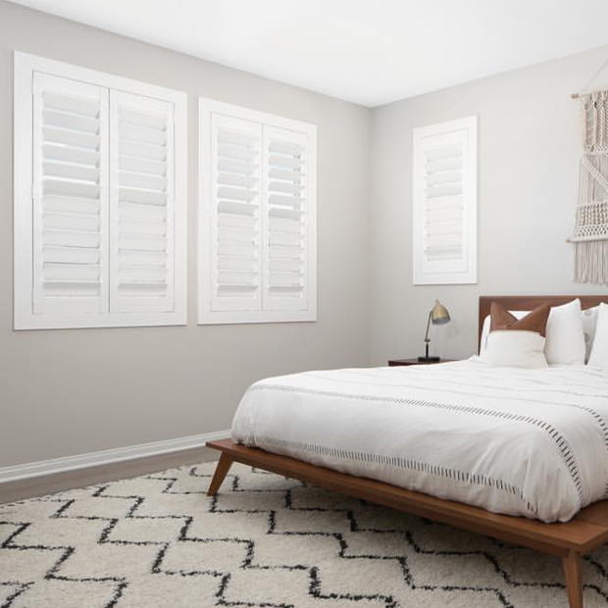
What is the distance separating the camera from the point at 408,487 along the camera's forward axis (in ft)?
8.36

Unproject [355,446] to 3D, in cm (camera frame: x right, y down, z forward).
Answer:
(20, 55, 272)

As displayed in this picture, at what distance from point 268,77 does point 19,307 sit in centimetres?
233

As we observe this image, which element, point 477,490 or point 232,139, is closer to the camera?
point 477,490

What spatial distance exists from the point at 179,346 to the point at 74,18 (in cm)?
198

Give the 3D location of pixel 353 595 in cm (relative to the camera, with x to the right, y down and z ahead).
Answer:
(16, 92, 223)

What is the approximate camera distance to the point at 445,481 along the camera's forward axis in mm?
2406

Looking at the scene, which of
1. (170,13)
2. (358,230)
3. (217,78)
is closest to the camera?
(170,13)

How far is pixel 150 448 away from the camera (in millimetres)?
4262

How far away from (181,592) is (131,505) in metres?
1.01

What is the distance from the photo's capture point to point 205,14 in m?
3.82

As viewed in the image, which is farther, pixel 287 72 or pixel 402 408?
pixel 287 72

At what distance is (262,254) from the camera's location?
15.8 feet

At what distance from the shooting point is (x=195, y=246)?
4.48 m

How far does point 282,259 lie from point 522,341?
1851mm

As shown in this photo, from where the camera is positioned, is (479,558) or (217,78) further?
(217,78)

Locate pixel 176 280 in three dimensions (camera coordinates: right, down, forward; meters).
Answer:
(-0.79, -0.14, 4.37)

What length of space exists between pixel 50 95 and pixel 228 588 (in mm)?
2796

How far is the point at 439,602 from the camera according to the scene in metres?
2.17

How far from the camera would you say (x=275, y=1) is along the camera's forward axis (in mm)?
3656

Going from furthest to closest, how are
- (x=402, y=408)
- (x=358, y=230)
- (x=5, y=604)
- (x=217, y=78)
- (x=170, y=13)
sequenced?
(x=358, y=230) > (x=217, y=78) > (x=170, y=13) > (x=402, y=408) > (x=5, y=604)

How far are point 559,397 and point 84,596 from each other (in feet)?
5.86

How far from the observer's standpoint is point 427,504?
2.43 meters
